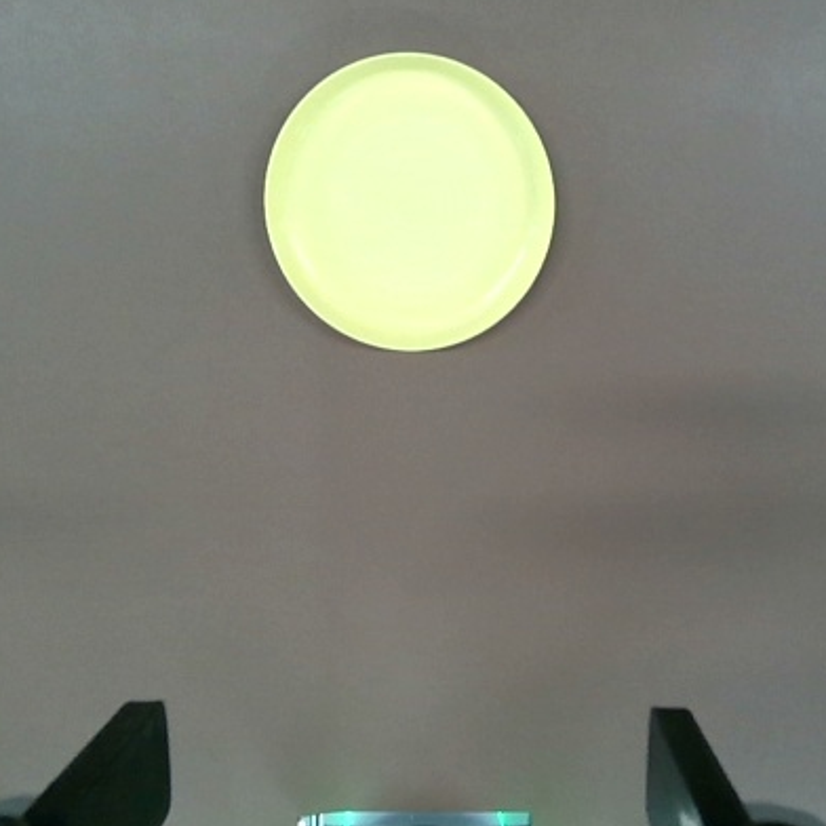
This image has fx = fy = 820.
[request] What is the depth gap between the gripper fingertips and the yellow plate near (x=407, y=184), along the approach direction only? Use a full sentence.
[reply] Along where the gripper points, the separation between its tips and the yellow plate is 0.386 meters.
[request] How far left or right of the fingertips is the yellow plate? Use a full sentence.
[reply] For the fingers to line up with the yellow plate, the hand should shift 0.026 meters to the left.
[request] From the wrist camera's point of view, how high or low is the yellow plate relative to the gripper's aim? Use a full sentence.
[reply] The end-effector-frame vertical offset from the gripper line to the yellow plate comes out to 0.176 meters up.
